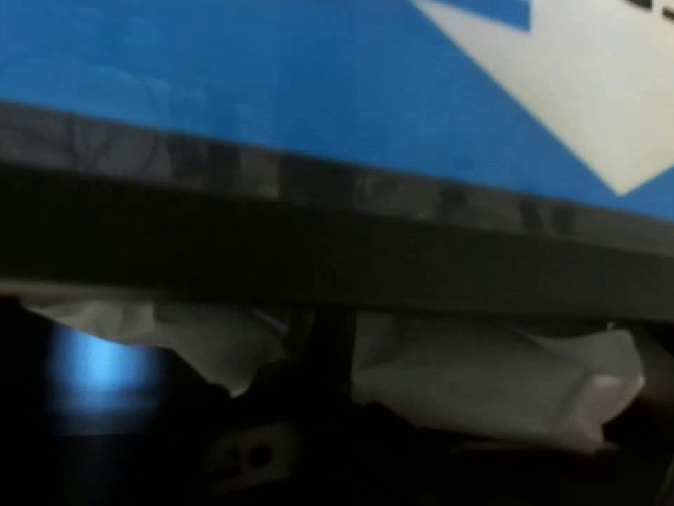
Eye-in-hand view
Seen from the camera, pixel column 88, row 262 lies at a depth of 0.071 metres.
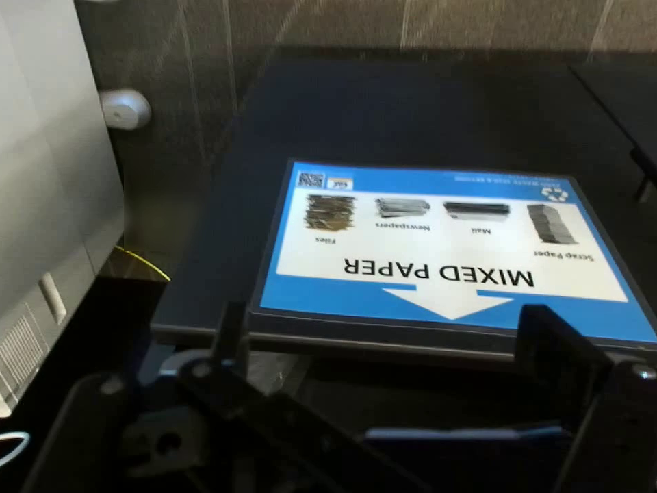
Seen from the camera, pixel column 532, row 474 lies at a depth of 0.089 metres.
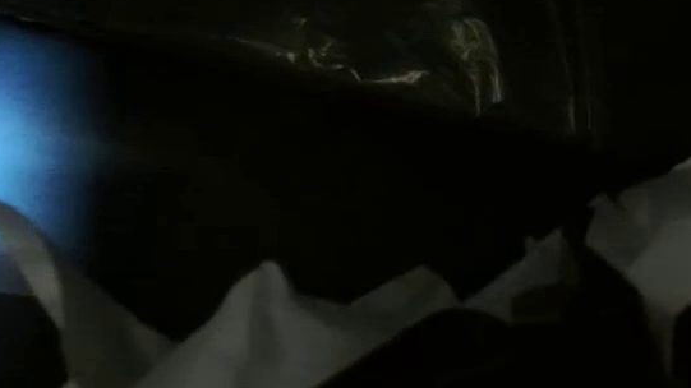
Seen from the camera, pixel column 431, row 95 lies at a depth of 0.493 metres.
